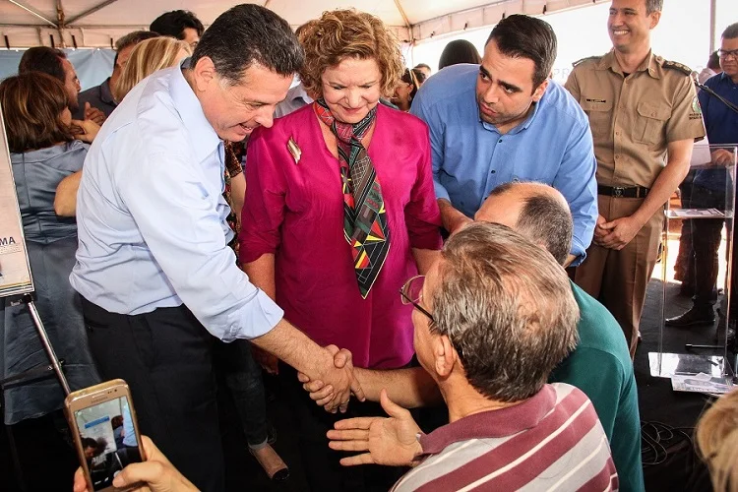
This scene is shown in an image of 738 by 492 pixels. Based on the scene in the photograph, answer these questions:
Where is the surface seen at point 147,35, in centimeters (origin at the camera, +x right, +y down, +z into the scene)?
(-130, -123, 345)

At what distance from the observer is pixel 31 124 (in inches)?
107

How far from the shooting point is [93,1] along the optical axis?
7211 millimetres

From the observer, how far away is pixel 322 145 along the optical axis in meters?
1.97

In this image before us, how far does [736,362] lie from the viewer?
358cm

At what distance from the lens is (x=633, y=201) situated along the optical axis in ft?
11.4

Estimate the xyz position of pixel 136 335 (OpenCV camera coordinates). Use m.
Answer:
(-0.70, 0.27, 1.79)

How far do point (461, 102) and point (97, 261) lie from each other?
4.99 feet

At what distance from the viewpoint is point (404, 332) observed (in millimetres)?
2258

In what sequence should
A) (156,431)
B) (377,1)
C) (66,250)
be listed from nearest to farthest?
(156,431), (66,250), (377,1)

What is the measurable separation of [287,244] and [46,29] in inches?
276

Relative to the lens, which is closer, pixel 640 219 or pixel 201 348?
pixel 201 348

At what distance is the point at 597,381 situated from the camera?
1410 millimetres

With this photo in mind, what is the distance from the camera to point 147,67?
2410 mm

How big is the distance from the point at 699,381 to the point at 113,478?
141 inches

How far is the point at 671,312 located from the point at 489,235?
4168mm

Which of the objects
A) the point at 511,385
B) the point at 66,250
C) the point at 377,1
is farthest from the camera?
the point at 377,1

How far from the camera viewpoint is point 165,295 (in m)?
1.80

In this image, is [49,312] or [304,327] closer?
[304,327]

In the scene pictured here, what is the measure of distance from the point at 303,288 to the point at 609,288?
2.30 m

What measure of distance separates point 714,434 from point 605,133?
9.67ft

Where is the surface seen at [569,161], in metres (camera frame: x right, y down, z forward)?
(0.82, -0.34, 2.42)

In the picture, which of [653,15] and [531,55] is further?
[653,15]
